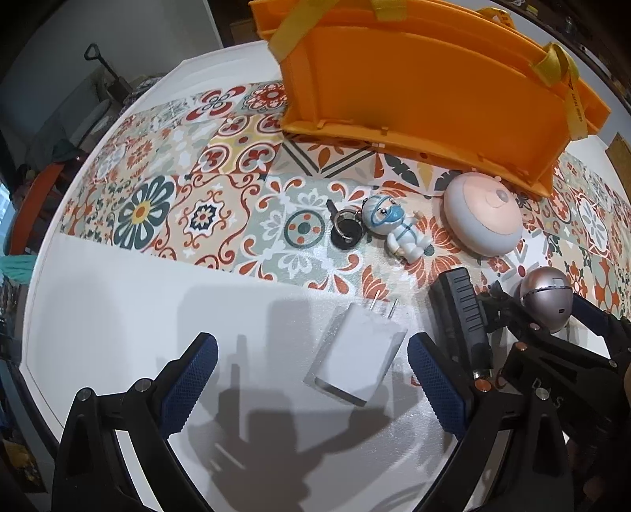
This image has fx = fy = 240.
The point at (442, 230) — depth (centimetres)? 16.5cm.
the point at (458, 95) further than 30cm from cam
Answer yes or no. No.
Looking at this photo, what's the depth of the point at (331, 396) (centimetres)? 13.6cm.
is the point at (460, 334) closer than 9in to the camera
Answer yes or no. Yes.
